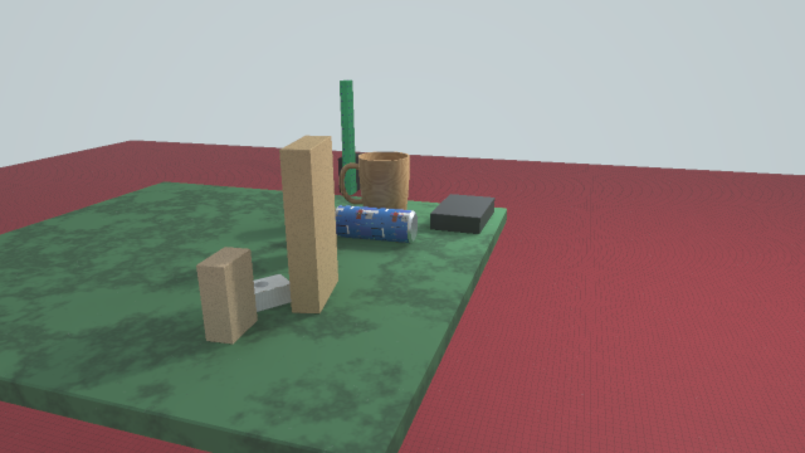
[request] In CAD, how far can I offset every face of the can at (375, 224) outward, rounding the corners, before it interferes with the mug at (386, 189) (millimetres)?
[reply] 53
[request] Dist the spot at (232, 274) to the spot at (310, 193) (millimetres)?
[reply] 122
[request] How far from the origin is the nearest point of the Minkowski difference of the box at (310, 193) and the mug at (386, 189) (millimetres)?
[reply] 253
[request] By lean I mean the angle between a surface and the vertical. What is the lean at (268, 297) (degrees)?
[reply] 1
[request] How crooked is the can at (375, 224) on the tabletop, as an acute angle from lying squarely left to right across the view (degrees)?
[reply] 16
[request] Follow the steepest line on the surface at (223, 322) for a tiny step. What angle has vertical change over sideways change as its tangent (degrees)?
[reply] 90
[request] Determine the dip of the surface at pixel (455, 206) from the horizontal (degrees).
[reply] 0
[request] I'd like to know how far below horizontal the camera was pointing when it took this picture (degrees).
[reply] 18
